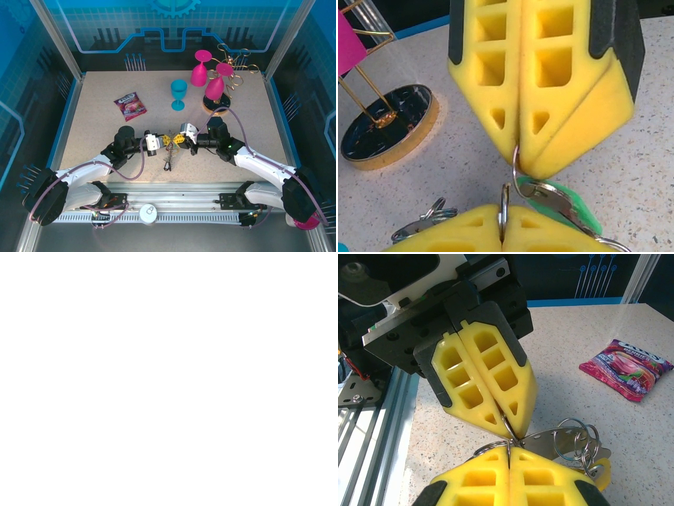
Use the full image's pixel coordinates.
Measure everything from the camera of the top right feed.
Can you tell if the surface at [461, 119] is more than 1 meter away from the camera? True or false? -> False
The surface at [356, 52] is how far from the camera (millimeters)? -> 350
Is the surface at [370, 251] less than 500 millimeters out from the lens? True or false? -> True
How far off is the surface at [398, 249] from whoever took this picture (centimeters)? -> 7.1
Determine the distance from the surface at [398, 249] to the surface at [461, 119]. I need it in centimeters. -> 38.5
